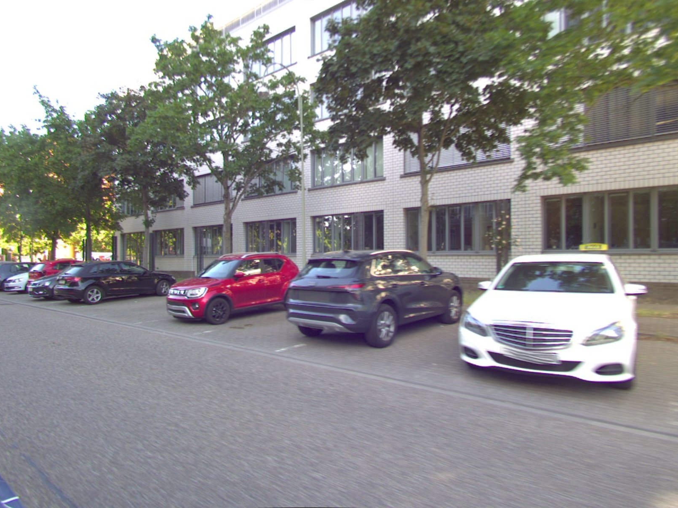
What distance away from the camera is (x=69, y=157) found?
21845mm

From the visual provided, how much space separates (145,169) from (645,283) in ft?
67.5

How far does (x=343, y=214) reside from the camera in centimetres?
2161

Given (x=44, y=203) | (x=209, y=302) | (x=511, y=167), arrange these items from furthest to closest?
(x=44, y=203) > (x=511, y=167) > (x=209, y=302)

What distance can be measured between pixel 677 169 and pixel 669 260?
271 centimetres

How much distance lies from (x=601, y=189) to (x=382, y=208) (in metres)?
8.52

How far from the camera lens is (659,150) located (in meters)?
13.9

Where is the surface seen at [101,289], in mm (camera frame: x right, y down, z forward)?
(-8273, 1219, 14191)

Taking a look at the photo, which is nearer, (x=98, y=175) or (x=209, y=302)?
(x=209, y=302)

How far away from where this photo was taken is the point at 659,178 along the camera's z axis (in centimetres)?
1390

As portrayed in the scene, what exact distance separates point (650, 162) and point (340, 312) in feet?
42.2

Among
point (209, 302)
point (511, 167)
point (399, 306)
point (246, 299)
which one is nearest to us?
point (399, 306)

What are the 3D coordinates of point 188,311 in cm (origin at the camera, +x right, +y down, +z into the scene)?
(-336, 126, 927)

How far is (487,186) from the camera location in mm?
17083

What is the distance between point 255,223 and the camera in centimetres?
2567

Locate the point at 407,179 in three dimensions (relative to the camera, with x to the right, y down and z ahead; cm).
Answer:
(305, -324, 1922)

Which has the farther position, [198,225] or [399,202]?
[198,225]

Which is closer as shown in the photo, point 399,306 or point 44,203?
point 399,306

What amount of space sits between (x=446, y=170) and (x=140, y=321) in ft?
43.4

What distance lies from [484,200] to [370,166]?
620 centimetres

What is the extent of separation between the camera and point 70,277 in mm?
13650

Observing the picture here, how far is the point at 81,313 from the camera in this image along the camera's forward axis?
11721mm

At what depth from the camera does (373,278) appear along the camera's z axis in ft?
22.3
